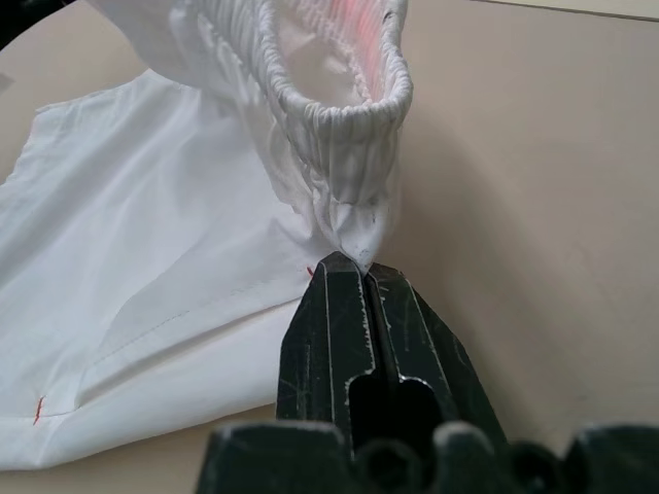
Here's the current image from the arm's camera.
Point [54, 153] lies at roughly 29 centimeters from the camera.
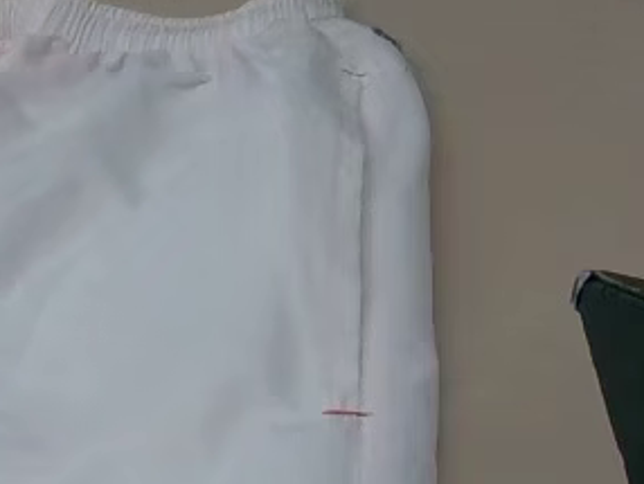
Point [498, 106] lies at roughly 33 centimeters from the camera.
